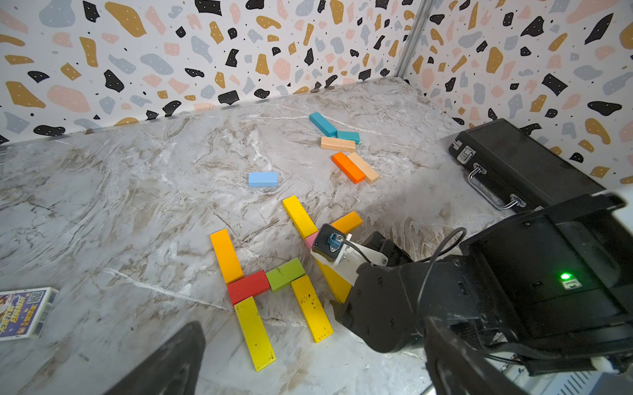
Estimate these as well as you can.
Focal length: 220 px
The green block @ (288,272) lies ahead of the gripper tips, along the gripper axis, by 9 in.
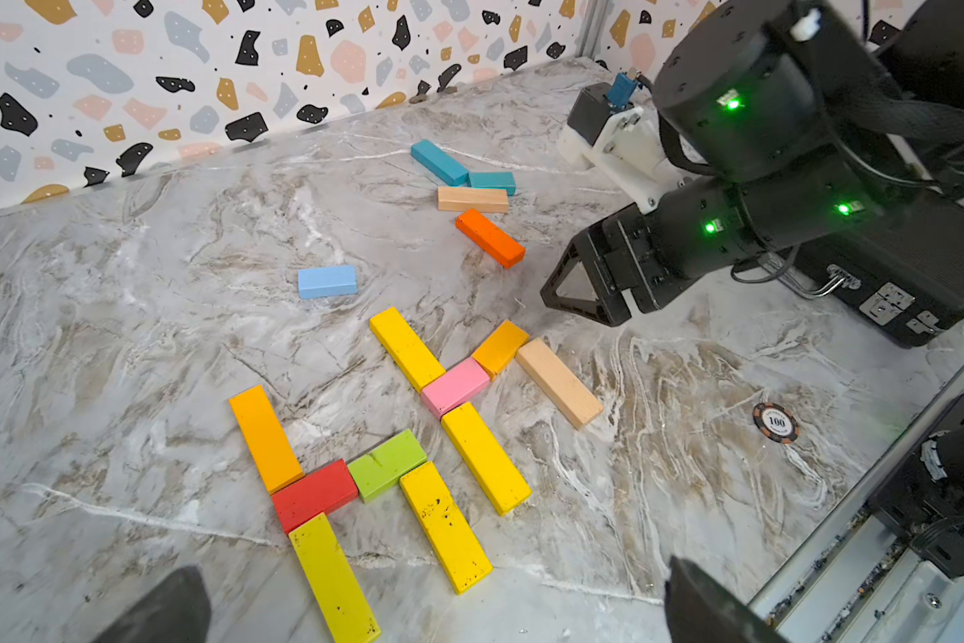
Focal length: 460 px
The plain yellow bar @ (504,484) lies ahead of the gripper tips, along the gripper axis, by 8 in.
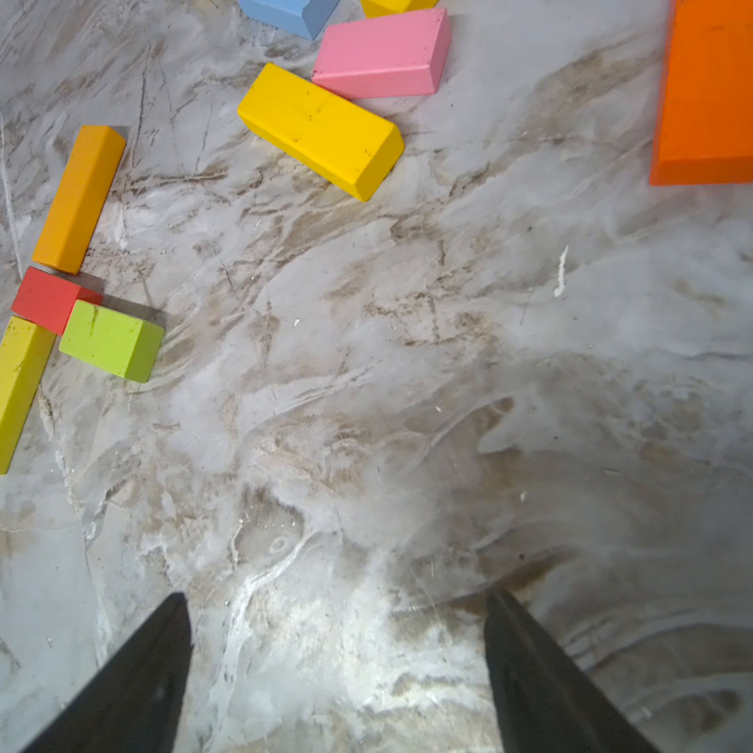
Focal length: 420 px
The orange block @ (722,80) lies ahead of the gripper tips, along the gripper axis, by 4 in.
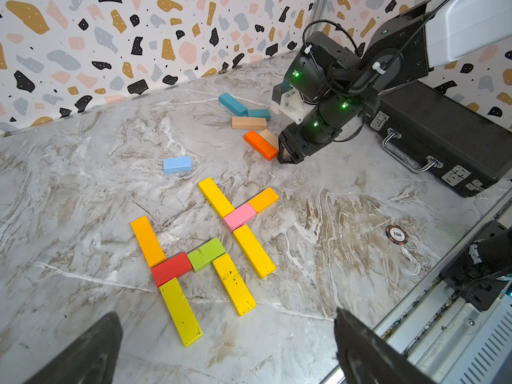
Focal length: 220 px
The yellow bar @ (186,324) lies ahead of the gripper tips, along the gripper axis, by 5 in.
